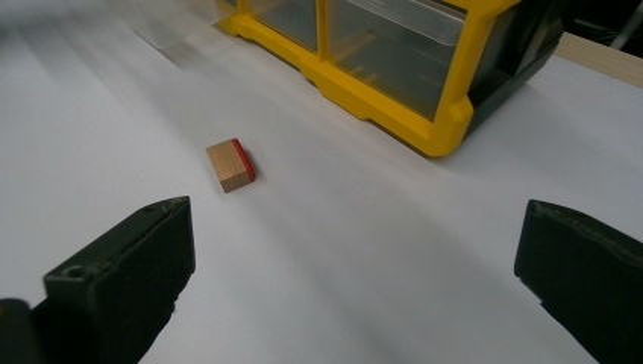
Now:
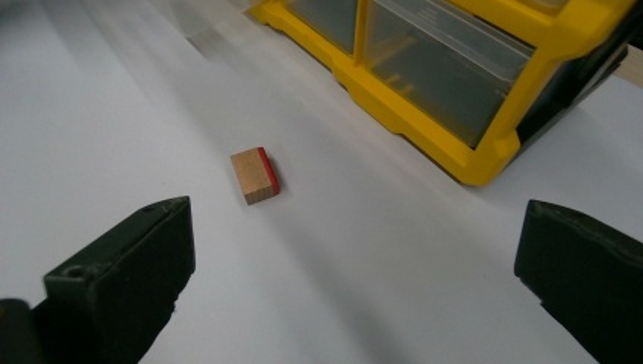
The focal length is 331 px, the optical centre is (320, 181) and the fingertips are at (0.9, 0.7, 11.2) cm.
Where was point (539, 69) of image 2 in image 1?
[473, 28]
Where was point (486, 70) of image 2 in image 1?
[430, 39]
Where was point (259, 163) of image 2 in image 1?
[233, 153]
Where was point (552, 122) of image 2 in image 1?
[503, 92]
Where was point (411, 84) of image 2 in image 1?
[375, 73]
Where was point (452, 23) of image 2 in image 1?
[398, 2]
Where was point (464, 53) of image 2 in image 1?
[411, 28]
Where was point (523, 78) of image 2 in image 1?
[462, 39]
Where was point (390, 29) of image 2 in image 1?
[351, 28]
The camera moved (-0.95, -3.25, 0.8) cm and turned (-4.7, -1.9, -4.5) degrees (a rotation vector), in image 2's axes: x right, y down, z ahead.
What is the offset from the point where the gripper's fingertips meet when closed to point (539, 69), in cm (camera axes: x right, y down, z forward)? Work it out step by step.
In image 1: (473, 28)
Lens distortion: small
With the camera's turn undone = (473, 28) rotated by (4.7, 1.9, 4.5) degrees = (507, 5)
Shift in y = 5 - 69 = -64 px
Pixels from centre = 5 - 181 = -176 px
Depth = (focal length * move down - pixels from centre * move ahead) / shift = (331 * (-3.25) - (-176) * 0.8) / (-64) = (-1075.75 - (-140.8)) / (-64) = -934.95 / (-64) = 14.6 cm
Right of the camera = (x - centre x) * depth / focal length = (539 - 320) * 14.6 / 331 = 9.7 cm
Down from the camera = (y - centre y) * depth / focal length = (69 - 181) * 14.6 / 331 = -4.9 cm
Offset = (right, down, depth) - fingertips = (9.7, -4.9, 14.6) - (0.9, 0.7, 11.2) = (8.8, -5.6, 3.4) cm
Between the fingers? no
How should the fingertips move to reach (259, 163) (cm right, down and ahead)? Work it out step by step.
In image 1: (233, 153)
Lens distortion: small
With the camera's turn undone = (233, 153) rotated by (4.7, 1.9, 4.5) degrees = (247, 119)
Shift in y = 119 - 163 = -44 px
Pixels from centre = 119 - 181 = -62 px
Depth = (focal length * move down - pixels from centre * move ahead) / shift = (331 * (-3.25) - (-62) * 0.8) / (-44) = (-1075.75 - (-49.6)) / (-44) = -1026.15 / (-44) = 23.3 cm
Right of the camera = (x - centre x) * depth / focal length = (259 - 320) * 23.3 / 331 = -4.3 cm
Down from the camera = (y - centre y) * depth / focal length = (163 - 181) * 23.3 / 331 = -1.3 cm
Offset = (right, down, depth) - fingertips = (-4.3, -1.3, 23.3) - (0.9, 0.7, 11.2) = (-5.2, -2.0, 12.1) cm
Between the fingers? no
